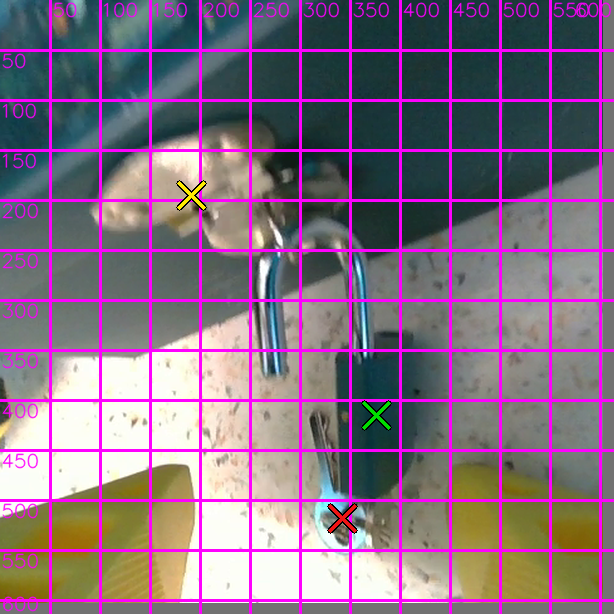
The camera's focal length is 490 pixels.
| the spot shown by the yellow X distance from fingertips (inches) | 2.4 |
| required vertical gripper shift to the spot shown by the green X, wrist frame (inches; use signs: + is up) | +0.7 |
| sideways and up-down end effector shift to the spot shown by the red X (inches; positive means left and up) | [-0.2, -0.5] |
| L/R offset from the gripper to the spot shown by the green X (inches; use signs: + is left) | -0.4 |
